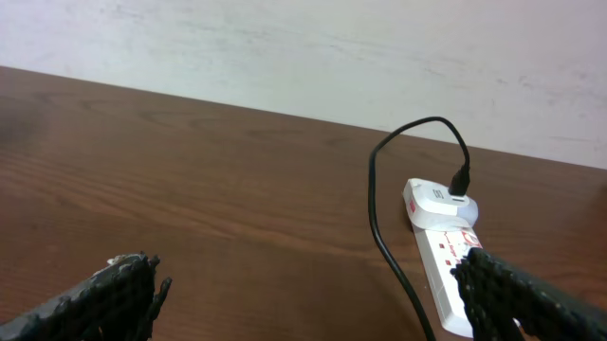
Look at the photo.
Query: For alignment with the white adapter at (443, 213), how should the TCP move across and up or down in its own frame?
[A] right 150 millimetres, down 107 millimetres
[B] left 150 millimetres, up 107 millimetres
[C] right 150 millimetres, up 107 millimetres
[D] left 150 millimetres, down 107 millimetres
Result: A
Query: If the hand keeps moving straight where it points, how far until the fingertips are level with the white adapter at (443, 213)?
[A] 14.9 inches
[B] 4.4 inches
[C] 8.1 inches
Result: C
